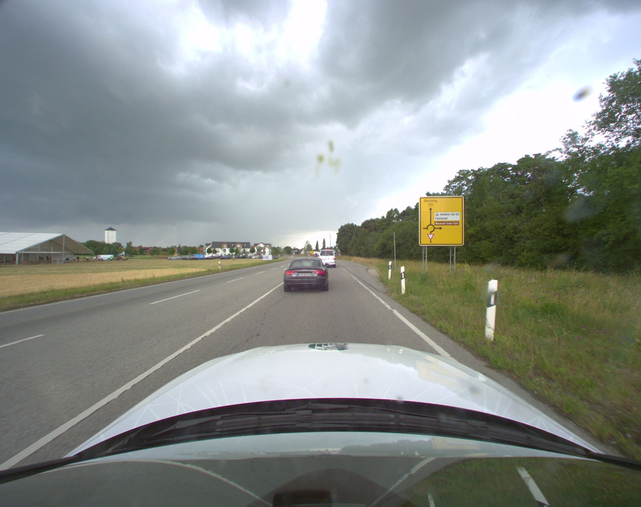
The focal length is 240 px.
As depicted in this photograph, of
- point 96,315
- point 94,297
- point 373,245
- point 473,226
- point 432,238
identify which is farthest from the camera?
point 373,245

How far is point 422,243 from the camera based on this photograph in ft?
54.1

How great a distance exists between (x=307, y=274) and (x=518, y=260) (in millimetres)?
14936

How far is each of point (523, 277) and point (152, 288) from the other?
1717 cm

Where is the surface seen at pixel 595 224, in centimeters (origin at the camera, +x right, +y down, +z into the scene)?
(1402, -142, 1244)

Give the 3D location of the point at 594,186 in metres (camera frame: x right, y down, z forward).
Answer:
(11.36, -2.73, 10.11)

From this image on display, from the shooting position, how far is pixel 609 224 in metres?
9.81

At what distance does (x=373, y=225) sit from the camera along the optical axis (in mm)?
77667

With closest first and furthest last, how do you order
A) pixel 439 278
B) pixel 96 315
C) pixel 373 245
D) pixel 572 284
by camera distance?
pixel 96 315, pixel 572 284, pixel 439 278, pixel 373 245

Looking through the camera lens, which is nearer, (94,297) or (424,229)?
(94,297)

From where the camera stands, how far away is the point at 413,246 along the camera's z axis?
107 ft

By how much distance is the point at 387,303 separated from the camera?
715 cm

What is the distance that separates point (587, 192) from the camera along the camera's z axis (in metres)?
12.5

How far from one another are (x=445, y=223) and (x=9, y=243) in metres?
88.9

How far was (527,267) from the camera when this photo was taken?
1435cm

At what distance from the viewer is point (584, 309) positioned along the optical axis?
17.0ft

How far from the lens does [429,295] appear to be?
813cm

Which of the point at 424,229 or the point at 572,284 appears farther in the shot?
the point at 424,229

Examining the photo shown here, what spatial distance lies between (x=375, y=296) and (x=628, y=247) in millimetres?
11828

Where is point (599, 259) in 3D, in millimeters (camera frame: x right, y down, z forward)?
(12832, 346, 11220)

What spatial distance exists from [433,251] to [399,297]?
21.5m

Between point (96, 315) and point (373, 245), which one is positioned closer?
point (96, 315)

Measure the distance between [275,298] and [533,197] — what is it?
19.2 m
